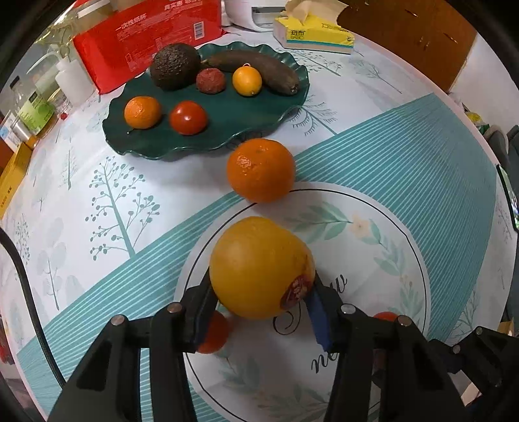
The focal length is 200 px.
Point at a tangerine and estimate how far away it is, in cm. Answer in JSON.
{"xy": [260, 169], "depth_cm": 11.7}
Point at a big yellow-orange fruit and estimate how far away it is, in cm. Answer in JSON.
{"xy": [259, 266], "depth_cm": 8.1}
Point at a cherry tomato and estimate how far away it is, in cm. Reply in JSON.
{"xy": [214, 331], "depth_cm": 9.4}
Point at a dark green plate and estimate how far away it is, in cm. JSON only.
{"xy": [227, 130], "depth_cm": 15.8}
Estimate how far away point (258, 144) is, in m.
0.122
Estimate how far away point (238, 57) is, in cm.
18.0
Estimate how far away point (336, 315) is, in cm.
7.4
